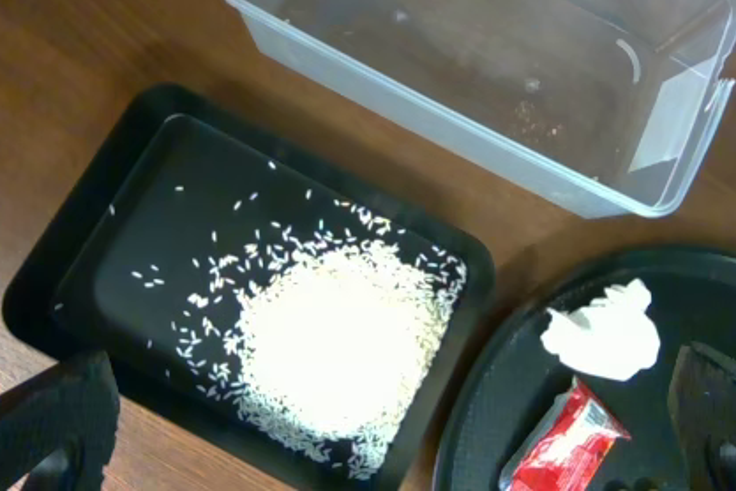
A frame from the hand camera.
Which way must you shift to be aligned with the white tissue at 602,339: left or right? right
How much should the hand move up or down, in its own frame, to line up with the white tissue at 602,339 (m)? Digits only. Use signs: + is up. -0.193
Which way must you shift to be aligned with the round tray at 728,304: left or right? right
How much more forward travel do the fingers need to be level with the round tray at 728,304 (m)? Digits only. 0.275
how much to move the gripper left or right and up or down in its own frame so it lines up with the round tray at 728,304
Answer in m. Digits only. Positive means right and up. [0.249, -0.206]
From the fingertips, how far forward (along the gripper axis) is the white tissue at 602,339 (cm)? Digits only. 22.2
